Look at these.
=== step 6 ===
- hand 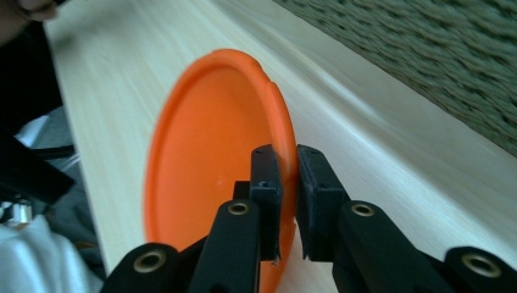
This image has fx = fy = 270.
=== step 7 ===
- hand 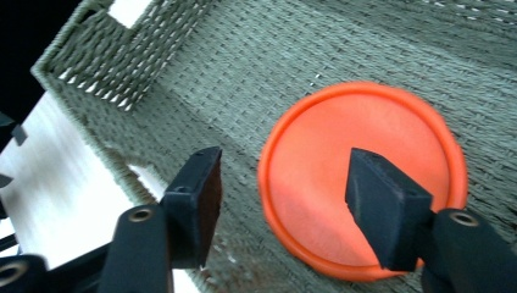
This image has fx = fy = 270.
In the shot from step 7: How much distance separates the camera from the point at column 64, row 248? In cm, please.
34.3
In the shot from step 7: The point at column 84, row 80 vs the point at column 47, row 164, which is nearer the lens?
point at column 84, row 80
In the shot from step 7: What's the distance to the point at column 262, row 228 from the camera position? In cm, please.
23.8
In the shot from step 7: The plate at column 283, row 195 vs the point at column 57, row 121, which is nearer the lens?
plate at column 283, row 195
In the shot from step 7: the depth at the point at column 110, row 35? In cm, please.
27.6
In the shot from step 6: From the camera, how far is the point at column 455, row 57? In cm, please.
13.6
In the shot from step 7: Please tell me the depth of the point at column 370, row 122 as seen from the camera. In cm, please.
20.8
